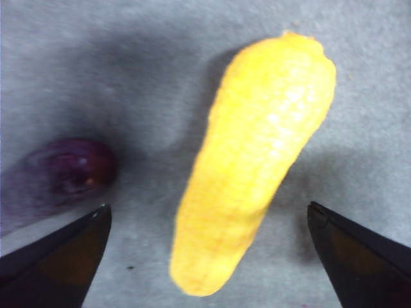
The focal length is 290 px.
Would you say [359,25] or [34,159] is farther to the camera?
[34,159]

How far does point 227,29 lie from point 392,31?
0.230 feet

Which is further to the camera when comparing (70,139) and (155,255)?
(155,255)

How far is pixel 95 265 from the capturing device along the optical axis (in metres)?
0.12

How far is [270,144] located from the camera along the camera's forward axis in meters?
0.11

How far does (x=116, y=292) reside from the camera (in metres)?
0.21

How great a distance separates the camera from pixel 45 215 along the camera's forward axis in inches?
6.80

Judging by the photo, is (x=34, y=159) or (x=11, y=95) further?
(x=11, y=95)

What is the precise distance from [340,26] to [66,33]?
5.87 inches

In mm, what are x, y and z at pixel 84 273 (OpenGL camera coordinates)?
(-46, -44, -107)

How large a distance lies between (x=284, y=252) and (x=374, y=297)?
0.07 metres

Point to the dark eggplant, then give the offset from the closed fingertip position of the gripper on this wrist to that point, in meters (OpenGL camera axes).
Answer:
(61, 172), offset (-0.078, 0.018, -0.020)

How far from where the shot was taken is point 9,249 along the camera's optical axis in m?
0.25

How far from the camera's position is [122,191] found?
189 mm

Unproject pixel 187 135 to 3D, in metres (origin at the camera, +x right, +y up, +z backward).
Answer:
(-0.013, 0.011, -0.162)

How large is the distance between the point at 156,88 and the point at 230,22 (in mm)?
52

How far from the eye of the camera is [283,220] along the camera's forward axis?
6.19 inches

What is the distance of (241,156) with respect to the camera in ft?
0.37
